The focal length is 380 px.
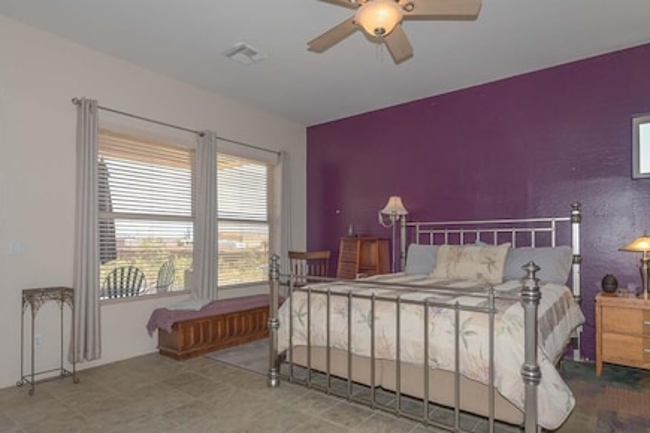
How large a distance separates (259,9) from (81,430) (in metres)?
3.10

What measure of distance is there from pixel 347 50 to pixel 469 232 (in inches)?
92.1

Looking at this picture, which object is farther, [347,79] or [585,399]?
[347,79]

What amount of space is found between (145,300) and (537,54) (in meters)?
4.52

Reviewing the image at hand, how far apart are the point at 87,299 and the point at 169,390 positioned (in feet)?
3.88

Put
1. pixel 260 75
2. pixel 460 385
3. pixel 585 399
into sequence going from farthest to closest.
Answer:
pixel 260 75, pixel 585 399, pixel 460 385

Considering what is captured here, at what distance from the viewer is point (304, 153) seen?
5961 mm

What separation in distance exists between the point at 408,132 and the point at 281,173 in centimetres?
185

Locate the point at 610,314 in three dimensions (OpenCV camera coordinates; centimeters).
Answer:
(234, 80, 291)

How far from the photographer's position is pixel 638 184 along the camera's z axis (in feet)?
10.6

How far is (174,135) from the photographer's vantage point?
4.25m

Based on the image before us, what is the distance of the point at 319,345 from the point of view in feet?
8.84

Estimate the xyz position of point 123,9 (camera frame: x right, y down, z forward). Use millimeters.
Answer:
(-1514, -1557, 3035)

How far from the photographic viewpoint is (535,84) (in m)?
3.83

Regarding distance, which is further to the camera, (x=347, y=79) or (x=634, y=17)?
(x=347, y=79)

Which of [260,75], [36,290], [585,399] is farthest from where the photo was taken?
[260,75]

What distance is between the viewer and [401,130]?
4882 millimetres

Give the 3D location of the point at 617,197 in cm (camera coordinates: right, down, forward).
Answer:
(268, -16, 330)

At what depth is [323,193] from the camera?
18.8ft

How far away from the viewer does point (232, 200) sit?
4.96 meters

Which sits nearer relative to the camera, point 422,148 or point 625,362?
point 625,362

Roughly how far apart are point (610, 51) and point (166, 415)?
4.74 metres

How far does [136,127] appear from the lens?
395 cm
